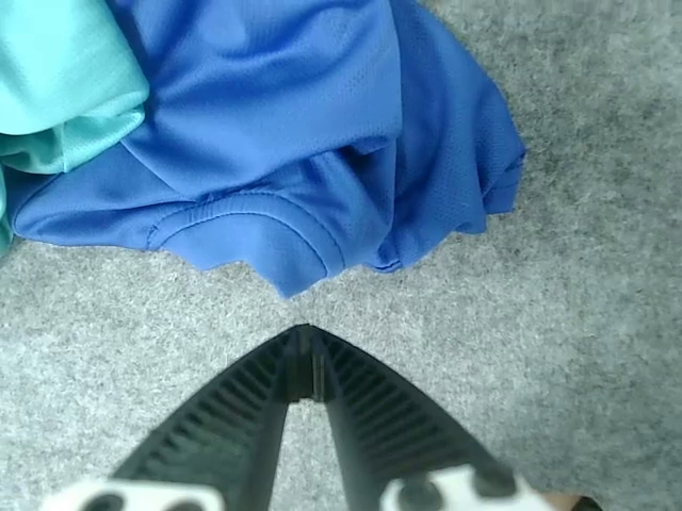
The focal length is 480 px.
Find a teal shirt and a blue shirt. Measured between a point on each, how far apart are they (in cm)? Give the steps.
Teal shirt: pixel (59, 92), depth ≈ 14.3 cm
Blue shirt: pixel (308, 129), depth ≈ 14.7 cm
Offset across the image ≈ 7.4 cm
Depth offset = 14.7 − 14.3 = 0.4 cm
Total distance = √(offset across the image² + depth offset²) = √(7.4² + 0.4²) = 7.4 cm
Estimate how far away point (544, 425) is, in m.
0.20
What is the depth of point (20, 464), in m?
0.24
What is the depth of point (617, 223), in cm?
18.3
